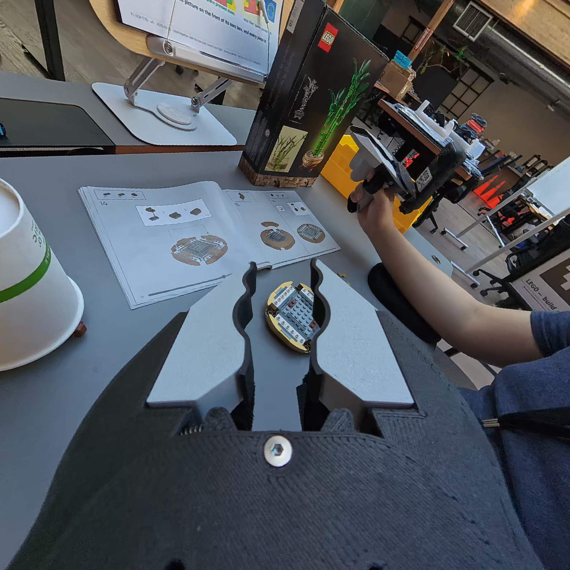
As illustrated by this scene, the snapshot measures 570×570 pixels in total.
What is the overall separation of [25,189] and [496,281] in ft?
13.089

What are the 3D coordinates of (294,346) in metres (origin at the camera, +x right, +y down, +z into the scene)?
(0.011, 0.076, 0.292)

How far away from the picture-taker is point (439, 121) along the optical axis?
170.5 centimetres

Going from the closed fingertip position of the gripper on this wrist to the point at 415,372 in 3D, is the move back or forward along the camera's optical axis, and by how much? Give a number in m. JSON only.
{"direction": "back", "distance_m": 0.082}

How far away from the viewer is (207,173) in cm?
43.1

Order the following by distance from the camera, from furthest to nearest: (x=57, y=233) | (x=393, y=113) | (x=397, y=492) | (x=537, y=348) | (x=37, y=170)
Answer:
(x=393, y=113), (x=537, y=348), (x=37, y=170), (x=57, y=233), (x=397, y=492)

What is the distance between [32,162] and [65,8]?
3214 mm

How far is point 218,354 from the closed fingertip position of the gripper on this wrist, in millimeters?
87

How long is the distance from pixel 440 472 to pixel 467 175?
1874 millimetres

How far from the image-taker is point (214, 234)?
0.344 metres

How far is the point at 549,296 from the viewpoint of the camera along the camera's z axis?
27.84 inches

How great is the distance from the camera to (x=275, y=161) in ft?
1.514

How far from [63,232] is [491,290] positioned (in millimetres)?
3940

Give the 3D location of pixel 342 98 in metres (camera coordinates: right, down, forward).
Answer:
(0.104, -0.335, 0.429)

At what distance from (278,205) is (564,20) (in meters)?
8.265

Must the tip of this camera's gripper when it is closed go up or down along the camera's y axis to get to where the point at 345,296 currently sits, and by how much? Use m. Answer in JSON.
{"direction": "down", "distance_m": 0.019}

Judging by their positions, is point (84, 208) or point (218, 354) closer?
point (218, 354)

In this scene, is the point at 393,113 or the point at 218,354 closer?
the point at 218,354

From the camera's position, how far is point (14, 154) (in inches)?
11.37

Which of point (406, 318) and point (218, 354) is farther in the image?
point (406, 318)

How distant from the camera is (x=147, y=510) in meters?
0.043

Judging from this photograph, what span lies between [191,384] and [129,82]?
55.0cm

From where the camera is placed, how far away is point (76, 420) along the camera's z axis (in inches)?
7.13

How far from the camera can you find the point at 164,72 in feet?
7.246

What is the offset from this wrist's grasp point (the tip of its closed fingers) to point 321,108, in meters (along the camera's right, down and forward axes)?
(0.065, -0.297, 0.268)

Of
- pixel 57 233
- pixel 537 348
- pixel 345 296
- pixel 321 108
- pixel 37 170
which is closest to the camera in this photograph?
pixel 345 296

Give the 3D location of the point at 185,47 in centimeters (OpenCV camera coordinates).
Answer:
(-13.1, -31.5, 31.7)
